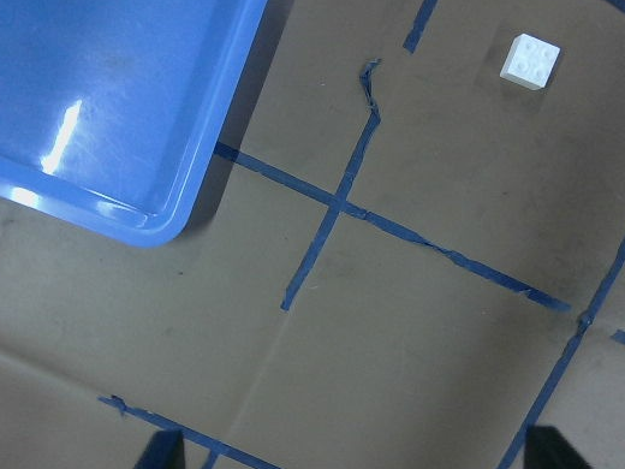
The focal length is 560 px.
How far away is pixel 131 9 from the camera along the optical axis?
44.4cm

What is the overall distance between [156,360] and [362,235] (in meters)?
0.208

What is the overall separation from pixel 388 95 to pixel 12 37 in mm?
307

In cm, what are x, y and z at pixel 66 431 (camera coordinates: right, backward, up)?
(-21.8, -49.2, -17.4)

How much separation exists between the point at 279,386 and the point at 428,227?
0.619ft

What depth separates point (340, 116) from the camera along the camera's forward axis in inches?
17.92

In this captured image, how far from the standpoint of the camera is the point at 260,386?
48.6cm

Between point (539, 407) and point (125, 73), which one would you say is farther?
point (539, 407)

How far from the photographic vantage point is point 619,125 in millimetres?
457

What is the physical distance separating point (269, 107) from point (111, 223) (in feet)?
0.517

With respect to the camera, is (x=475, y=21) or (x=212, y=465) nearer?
(x=475, y=21)

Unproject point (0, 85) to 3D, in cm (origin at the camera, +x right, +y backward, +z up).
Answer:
(-25.4, -45.1, 12.1)

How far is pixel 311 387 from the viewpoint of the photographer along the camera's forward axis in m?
0.486

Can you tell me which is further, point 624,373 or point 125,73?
point 624,373

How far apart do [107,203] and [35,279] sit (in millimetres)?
92

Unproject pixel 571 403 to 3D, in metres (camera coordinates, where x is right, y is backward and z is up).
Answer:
(0.229, -0.488, -0.149)

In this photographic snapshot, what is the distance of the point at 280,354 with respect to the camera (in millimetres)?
482

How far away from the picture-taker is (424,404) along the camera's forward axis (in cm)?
48.9

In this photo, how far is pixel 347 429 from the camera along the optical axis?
19.35 inches

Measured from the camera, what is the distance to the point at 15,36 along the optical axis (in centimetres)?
44.6

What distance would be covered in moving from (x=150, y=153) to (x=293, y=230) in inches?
5.28
